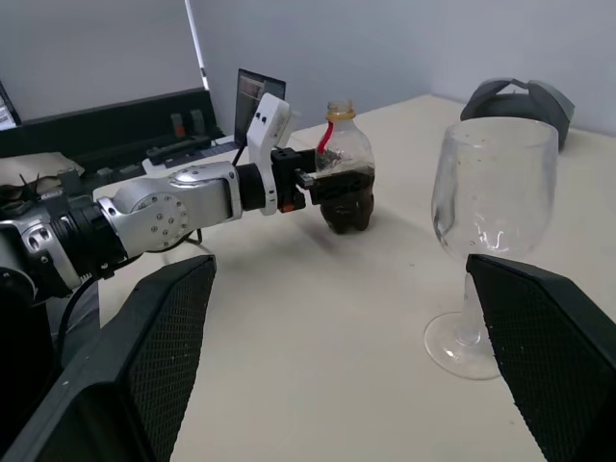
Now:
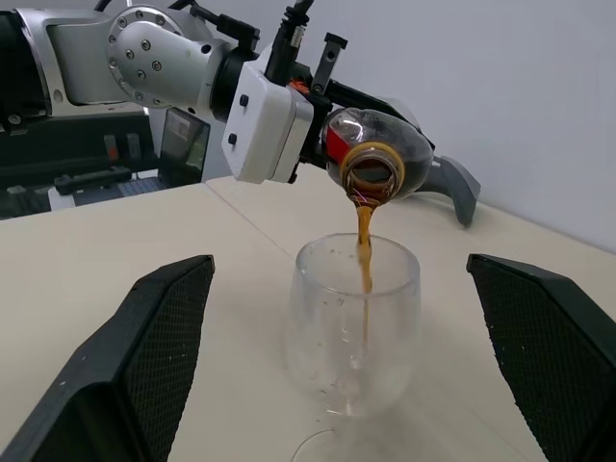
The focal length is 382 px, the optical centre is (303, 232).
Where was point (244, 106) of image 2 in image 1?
moved
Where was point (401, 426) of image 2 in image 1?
hidden
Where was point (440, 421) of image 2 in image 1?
hidden
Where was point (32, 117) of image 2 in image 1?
moved
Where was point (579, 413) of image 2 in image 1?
on the gripper
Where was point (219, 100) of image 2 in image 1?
moved
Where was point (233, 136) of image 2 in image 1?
moved
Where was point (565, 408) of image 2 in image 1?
on the gripper
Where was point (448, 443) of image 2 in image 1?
hidden
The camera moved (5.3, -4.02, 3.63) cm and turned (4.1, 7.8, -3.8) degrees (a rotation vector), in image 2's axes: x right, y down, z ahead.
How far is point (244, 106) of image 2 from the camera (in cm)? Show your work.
In image 1: it moved, so can't triangulate
Depth ≈ 19.1 cm
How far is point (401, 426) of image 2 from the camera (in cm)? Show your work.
In image 1: hidden, so can't triangulate
Depth ≈ 31.2 cm
